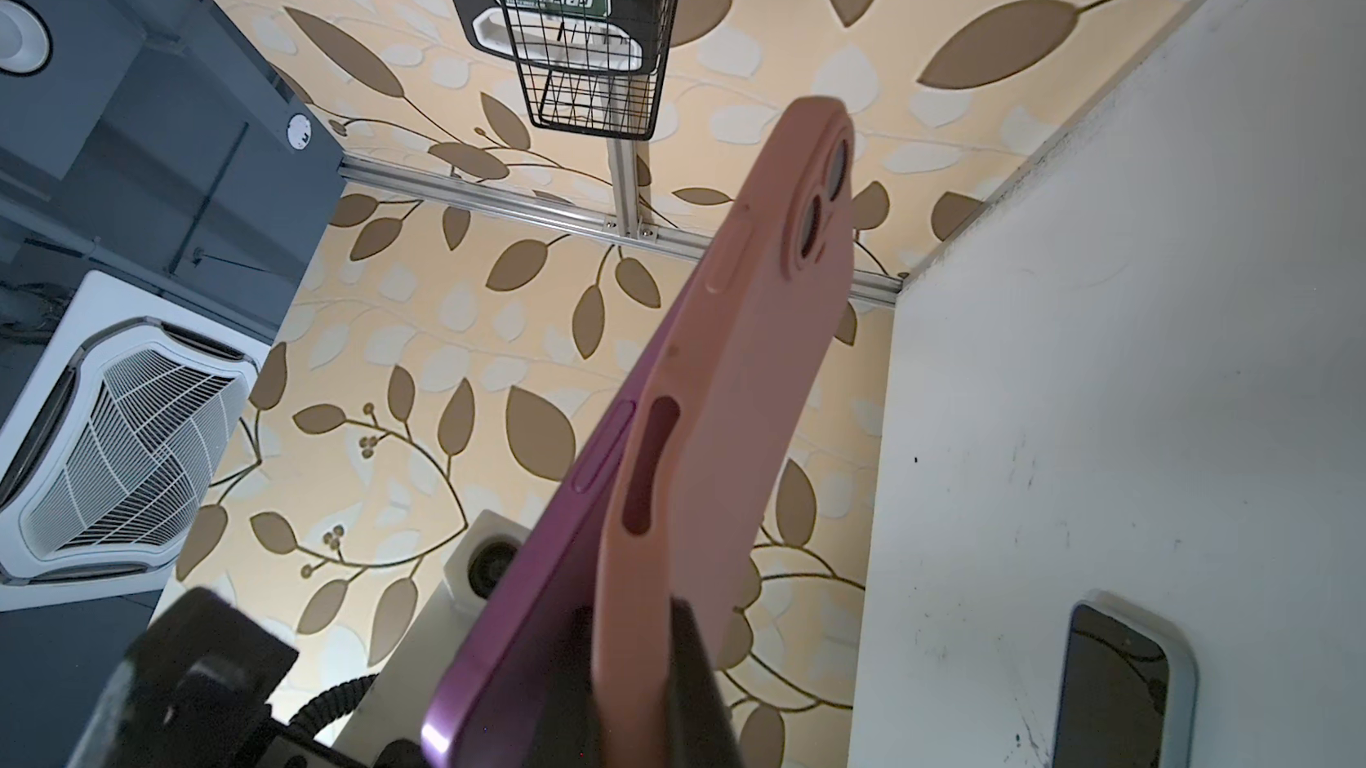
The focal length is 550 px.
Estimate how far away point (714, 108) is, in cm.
60.4
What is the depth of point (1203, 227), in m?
0.310
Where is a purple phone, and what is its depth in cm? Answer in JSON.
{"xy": [482, 716], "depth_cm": 7.7}
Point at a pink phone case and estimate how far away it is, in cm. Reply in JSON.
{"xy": [771, 264], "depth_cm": 11.8}
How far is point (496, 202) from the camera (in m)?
0.923
